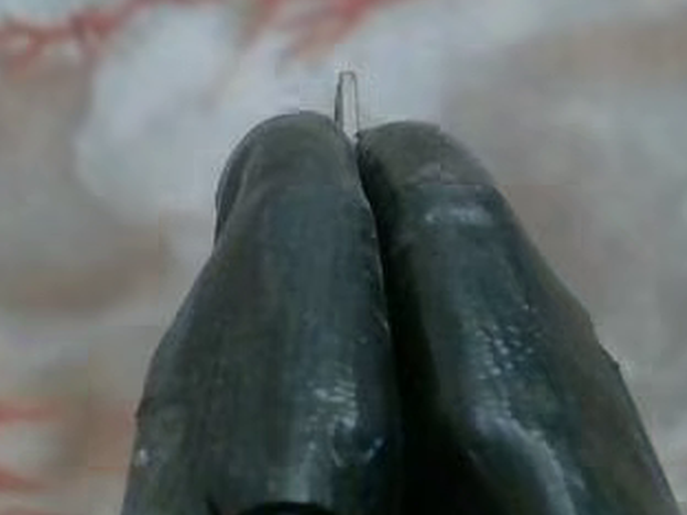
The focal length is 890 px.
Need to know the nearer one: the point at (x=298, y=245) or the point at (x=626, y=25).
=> The point at (x=298, y=245)
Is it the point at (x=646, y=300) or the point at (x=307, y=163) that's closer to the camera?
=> The point at (x=307, y=163)
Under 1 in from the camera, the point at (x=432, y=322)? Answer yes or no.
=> No
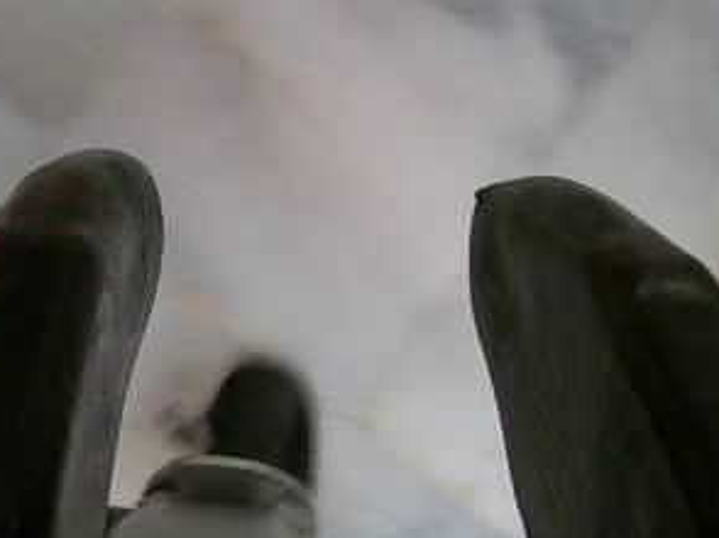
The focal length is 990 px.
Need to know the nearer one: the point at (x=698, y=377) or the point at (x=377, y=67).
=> The point at (x=698, y=377)
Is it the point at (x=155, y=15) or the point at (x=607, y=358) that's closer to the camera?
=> The point at (x=607, y=358)
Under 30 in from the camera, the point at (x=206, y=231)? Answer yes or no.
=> Yes
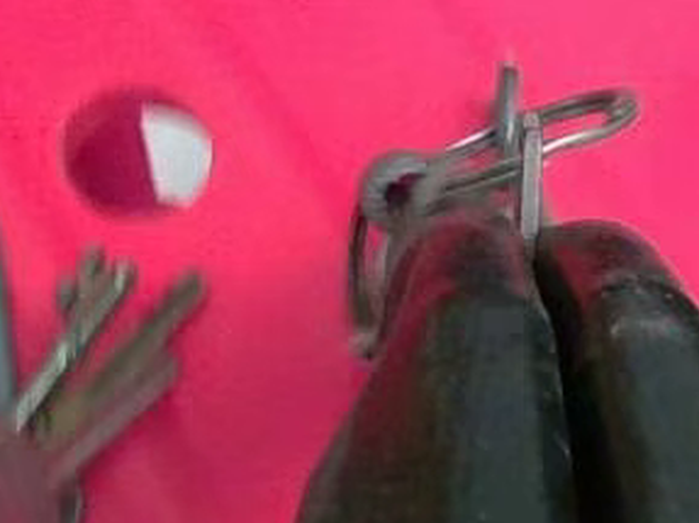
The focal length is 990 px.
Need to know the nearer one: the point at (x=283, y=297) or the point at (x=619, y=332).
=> The point at (x=619, y=332)
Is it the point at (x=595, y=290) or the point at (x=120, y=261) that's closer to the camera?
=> The point at (x=595, y=290)
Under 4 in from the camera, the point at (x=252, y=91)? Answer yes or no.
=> No
